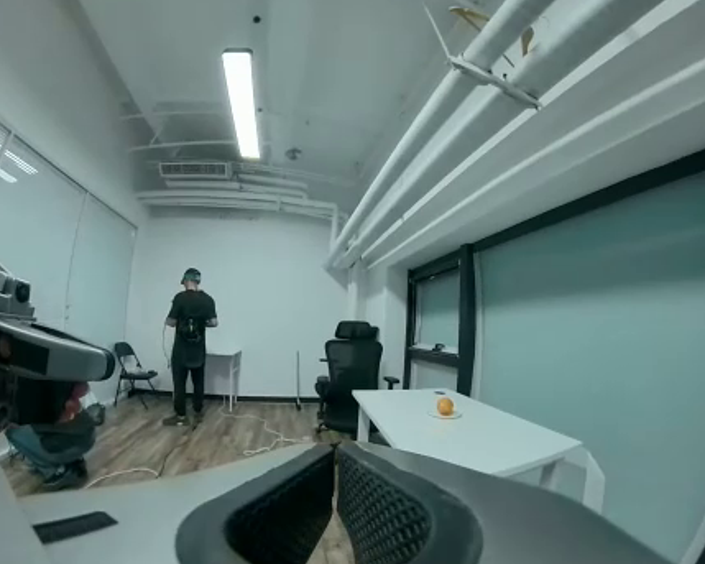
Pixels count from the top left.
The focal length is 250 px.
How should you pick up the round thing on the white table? Gently, without squeezing it hard.
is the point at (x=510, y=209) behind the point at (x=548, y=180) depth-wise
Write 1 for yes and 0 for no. 1
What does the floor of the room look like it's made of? The floor looks like it is made of wood or wood-effect planks.
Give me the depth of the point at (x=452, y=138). 1.13m
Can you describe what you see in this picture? I see a white-walled room with pipes along the ceiling, a person in dark clothes standing with their back to me, another person crouching at the left, a black office chair, and a white table with an orange fruit on a plate.
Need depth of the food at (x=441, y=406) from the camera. 0.95m
